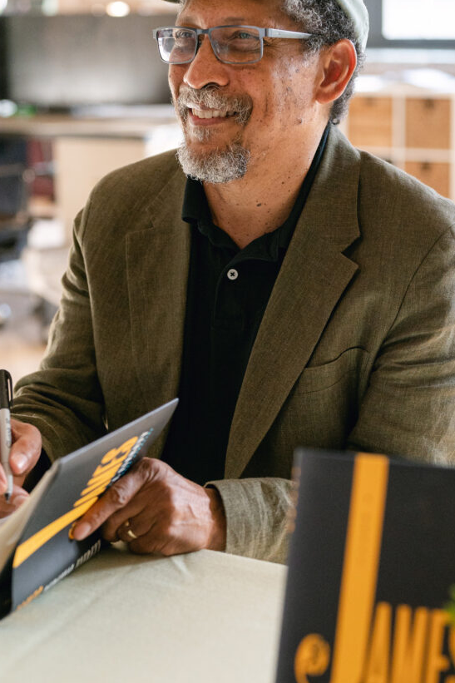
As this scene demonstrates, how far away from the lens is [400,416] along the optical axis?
128cm

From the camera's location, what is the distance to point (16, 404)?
4.58 ft

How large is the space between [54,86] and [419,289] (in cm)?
470

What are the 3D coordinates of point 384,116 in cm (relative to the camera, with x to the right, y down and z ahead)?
(100, -143, 635)

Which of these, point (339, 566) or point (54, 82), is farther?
point (54, 82)

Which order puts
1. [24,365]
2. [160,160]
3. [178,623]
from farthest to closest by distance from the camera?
[24,365] > [160,160] > [178,623]

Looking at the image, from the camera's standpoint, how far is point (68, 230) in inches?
181

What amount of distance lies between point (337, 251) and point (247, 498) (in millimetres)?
364

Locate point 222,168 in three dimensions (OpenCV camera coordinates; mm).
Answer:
(-7, -239, 1383)

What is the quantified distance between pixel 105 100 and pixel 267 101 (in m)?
4.30

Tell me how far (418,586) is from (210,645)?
33 centimetres

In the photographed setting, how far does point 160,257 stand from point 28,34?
4.56 metres

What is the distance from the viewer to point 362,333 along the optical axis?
4.39ft

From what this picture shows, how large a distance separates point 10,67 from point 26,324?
174cm

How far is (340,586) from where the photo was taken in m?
0.63

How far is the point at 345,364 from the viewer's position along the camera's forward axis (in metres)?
1.34

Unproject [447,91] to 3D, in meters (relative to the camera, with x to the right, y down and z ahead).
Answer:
(1.33, -1.51, 6.06)

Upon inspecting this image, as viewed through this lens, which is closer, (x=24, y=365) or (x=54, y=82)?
(x=24, y=365)

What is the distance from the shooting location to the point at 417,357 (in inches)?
51.1

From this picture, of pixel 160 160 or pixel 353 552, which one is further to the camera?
pixel 160 160

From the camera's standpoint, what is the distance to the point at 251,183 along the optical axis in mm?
1432

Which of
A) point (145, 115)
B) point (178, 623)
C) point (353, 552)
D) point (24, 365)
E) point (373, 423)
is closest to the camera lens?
point (353, 552)

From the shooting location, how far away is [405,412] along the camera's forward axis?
4.20ft
